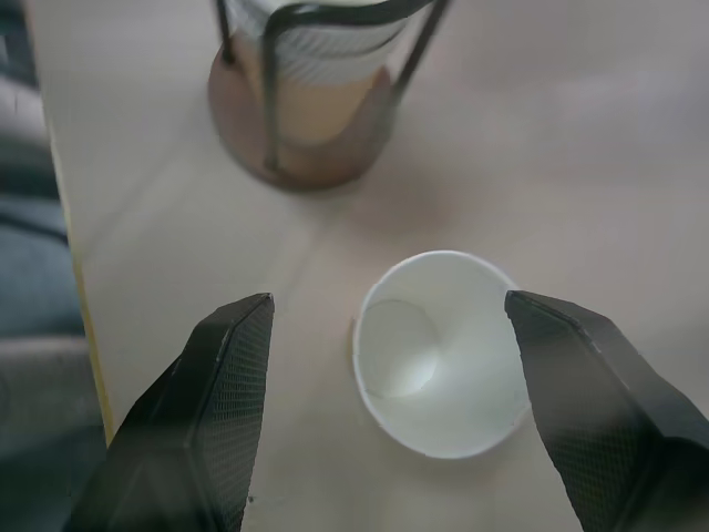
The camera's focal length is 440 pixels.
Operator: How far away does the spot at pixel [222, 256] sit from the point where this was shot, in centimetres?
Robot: 22.4
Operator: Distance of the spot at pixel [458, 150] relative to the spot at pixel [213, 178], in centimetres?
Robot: 14.3
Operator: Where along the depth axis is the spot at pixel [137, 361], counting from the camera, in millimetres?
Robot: 209
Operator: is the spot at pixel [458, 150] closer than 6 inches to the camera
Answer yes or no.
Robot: no
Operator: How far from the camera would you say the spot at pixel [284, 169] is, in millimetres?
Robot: 233
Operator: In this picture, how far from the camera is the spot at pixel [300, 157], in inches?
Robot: 9.3
